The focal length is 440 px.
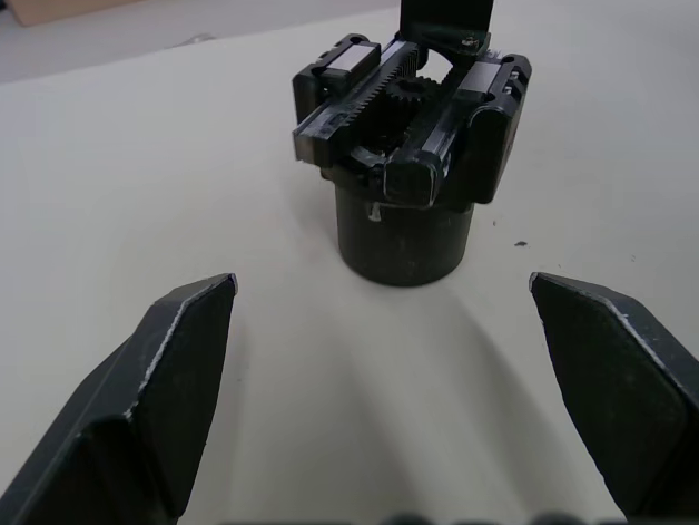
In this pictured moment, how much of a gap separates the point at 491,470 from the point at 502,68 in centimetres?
10.6

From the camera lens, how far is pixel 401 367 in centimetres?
13.0

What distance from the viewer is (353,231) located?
143 mm

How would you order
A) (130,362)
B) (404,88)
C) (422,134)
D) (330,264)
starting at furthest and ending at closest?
1. (330,264)
2. (404,88)
3. (422,134)
4. (130,362)

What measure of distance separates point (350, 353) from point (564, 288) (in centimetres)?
6.6

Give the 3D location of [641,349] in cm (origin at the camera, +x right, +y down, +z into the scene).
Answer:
(4.4, 1.3, 6.5)

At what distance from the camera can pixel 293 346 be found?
13.6cm

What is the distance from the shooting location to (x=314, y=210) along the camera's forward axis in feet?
0.603

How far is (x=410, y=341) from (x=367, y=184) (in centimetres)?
5.1

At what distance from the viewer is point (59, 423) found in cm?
5.8

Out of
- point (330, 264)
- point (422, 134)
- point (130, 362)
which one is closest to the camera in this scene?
point (130, 362)

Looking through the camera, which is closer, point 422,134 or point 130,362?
point 130,362

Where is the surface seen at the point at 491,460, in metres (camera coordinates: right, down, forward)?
(0.036, 0.050, 0.110)

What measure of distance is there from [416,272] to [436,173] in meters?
0.055

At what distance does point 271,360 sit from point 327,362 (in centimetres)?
1.7

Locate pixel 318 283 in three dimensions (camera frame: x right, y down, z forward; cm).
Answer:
(-1.1, 0.7, 15.5)

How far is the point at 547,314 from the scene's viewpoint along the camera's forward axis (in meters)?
0.096

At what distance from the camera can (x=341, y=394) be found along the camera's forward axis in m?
0.124

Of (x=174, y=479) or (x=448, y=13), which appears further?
(x=448, y=13)

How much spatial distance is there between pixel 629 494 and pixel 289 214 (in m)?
0.145

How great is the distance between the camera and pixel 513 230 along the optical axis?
171mm

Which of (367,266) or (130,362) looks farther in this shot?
(367,266)

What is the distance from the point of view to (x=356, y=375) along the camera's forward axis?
0.419 feet
